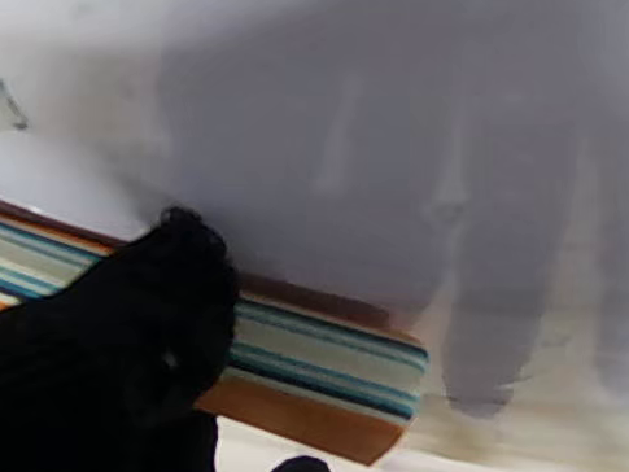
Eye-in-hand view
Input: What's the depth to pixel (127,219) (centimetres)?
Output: 10.9 cm
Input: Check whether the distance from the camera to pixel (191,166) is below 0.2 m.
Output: yes
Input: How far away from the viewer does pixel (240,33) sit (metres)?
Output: 0.071 m
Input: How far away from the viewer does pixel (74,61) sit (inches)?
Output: 3.1 in
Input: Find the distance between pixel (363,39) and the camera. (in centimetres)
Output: 6.9 cm
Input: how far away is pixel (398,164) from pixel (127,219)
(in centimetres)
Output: 4.7 cm
